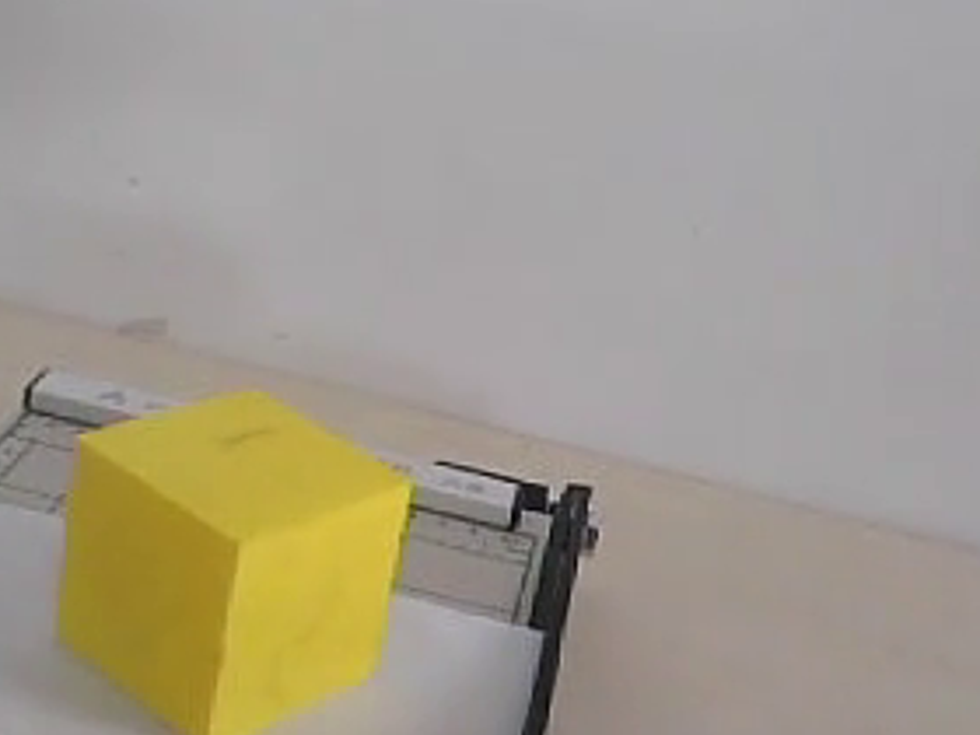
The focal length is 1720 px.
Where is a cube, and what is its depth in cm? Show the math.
Position in the image: (232, 565)
Opposite edges: (68, 535), (389, 607)
Apparent size = √((389 - 68)² + (607 - 535)²) = 329 px
True size ≈ 8.3 cm
Depth = focal length · true size / apparent size = 1720 · 8.3 / 329 = 43.4 cm
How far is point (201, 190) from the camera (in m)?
0.689
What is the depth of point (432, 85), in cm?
64.9
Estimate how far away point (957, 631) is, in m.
0.612
